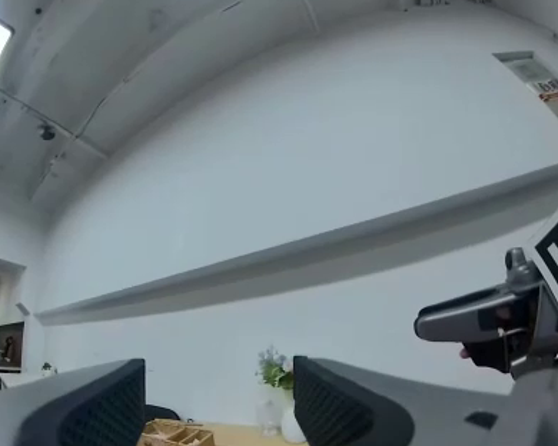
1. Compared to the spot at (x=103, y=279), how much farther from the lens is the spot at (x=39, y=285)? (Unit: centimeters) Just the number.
41.8
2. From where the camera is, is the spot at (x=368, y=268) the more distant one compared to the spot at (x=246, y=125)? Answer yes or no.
No
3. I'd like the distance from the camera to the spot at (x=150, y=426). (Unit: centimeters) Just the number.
50.7
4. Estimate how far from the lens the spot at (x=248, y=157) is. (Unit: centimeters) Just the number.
108.9
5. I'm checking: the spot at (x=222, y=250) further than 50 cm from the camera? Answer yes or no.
Yes
